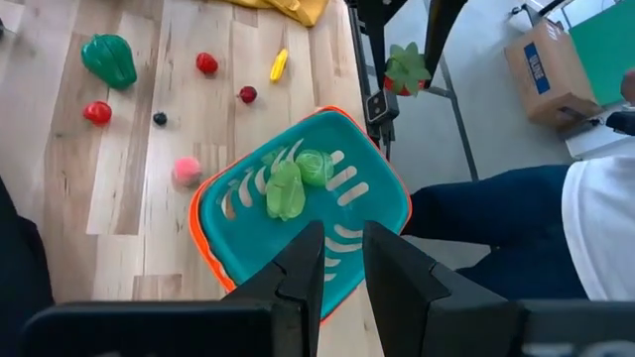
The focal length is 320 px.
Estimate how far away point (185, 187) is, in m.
0.366
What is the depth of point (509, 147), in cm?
245.6
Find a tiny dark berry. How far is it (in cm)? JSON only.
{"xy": [160, 118], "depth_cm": 36.7}
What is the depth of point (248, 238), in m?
0.381
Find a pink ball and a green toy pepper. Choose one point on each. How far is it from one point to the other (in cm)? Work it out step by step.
Pink ball: pixel (186, 172), depth ≈ 34.7 cm
Green toy pepper: pixel (106, 54), depth ≈ 33.0 cm
Difference in the image plane ≈ 14.4 cm
Depth difference = 34.7 - 33.0 = 1.7 cm
Total distance = sqrt(difference in the image plane^2 + depth difference^2) = sqrt(14.4^2 + 1.7^2) = 14.5 cm
